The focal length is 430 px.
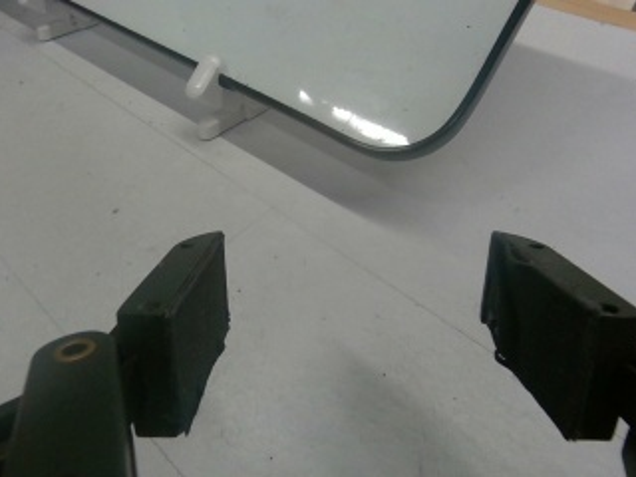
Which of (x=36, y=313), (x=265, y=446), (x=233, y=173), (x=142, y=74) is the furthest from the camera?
(x=142, y=74)

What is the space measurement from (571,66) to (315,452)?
28.4cm

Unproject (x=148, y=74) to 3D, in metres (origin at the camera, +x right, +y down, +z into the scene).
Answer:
(-0.104, -0.101, 0.264)

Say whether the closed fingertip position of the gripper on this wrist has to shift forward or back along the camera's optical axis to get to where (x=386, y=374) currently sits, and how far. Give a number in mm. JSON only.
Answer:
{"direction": "forward", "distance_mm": 30}

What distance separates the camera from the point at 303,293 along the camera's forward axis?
0.534 ft

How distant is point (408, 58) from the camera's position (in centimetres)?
16.8

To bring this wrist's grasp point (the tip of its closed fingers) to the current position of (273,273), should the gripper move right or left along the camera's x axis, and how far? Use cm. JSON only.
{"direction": "left", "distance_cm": 2.6}

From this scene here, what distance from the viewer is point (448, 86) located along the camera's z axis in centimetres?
16.0

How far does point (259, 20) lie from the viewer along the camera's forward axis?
19.9 centimetres

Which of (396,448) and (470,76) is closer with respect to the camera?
(396,448)

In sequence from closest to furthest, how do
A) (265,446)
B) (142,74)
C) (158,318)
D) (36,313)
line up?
1. (158,318)
2. (265,446)
3. (36,313)
4. (142,74)

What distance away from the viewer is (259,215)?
0.618 ft

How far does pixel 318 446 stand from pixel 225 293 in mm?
62

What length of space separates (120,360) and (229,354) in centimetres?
8.2

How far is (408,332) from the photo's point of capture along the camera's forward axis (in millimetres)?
153

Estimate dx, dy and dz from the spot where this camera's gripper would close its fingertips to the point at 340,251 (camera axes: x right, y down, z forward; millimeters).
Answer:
(1, -1, 64)

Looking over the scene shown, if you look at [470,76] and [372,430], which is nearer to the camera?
[372,430]

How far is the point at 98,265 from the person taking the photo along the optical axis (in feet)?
0.560

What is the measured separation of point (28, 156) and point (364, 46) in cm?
17.2

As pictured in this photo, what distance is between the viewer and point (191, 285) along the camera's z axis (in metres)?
0.077

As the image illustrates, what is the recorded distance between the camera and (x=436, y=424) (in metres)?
0.132

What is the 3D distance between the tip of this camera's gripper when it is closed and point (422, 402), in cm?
5.7

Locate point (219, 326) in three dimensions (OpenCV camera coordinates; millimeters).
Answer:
(-21, 19, 93)

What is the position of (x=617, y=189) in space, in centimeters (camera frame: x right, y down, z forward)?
(14.2, -2.3, 20.3)

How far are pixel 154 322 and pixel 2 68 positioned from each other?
0.956 ft

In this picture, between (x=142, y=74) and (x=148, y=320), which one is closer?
(x=148, y=320)

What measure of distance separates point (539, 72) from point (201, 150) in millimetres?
215
